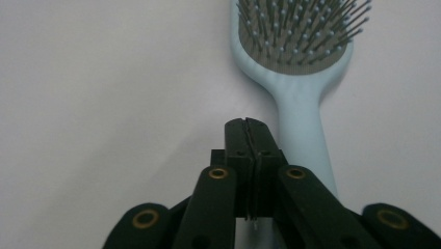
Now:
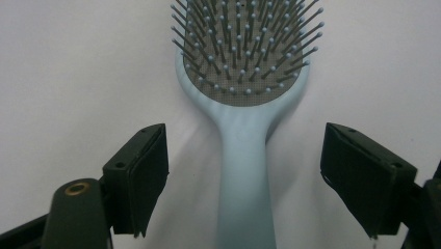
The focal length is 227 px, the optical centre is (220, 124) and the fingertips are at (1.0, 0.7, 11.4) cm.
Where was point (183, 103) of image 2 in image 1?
[234, 79]
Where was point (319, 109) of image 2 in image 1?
[361, 86]
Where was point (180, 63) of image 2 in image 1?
[237, 40]
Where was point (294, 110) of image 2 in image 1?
[338, 86]
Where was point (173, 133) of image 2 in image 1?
[226, 105]
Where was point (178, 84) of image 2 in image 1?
[231, 60]
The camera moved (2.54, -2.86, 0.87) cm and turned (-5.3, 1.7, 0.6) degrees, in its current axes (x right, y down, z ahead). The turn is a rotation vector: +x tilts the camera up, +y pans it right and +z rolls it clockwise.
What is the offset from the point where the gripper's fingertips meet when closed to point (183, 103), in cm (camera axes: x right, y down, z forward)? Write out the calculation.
Match in image 1: (234, 79)
Lens distortion: small
Without the rotation = (234, 79) rotated by (5.3, -1.7, -0.6) degrees = (227, 57)
Parallax in y = 57 - 103 = -46 px
Pixels from centre = 57 - 124 = -67 px
Depth = (focal length * move down - pixels from centre * move ahead) / parallax = (227 * (-2.86) - (-67) * 0.87) / (-46) = (-649.22 - (-58.29)) / (-46) = -590.93 / (-46) = 12.8 cm
Right of the camera = (x - centre x) * depth / focal length = (183 - 220) * 12.8 / 227 = -2.1 cm
Down from the camera = (y - centre y) * depth / focal length = (103 - 124) * 12.8 / 227 = -1.2 cm
From the fingertips = (right, down, depth) - fingertips = (-2.1, -1.2, 12.8) - (1.0, 0.7, 11.4) = (-3.1, -1.9, 1.4) cm
Would closing now pinch that exact spot? no
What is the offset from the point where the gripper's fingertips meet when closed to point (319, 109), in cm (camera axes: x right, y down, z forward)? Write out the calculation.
Match in image 1: (361, 86)
Lens distortion: small
Without the rotation = (361, 86) rotated by (5.3, -1.7, -0.6) degrees = (354, 63)
Parallax in y = 63 - 109 = -46 px
Pixels from centre = 63 - 124 = -61 px
Depth = (focal length * move down - pixels from centre * move ahead) / parallax = (227 * (-2.86) - (-61) * 0.87) / (-46) = (-649.22 - (-53.07)) / (-46) = -596.15 / (-46) = 13.0 cm
Right of the camera = (x - centre x) * depth / focal length = (319 - 220) * 13.0 / 227 = 5.7 cm
Down from the camera = (y - centre y) * depth / focal length = (109 - 124) * 13.0 / 227 = -0.9 cm
From the fingertips = (right, down, depth) - fingertips = (5.7, -0.9, 13.0) - (1.0, 0.7, 11.4) = (4.7, -1.6, 1.6) cm
Would closing now pinch that exact spot? no
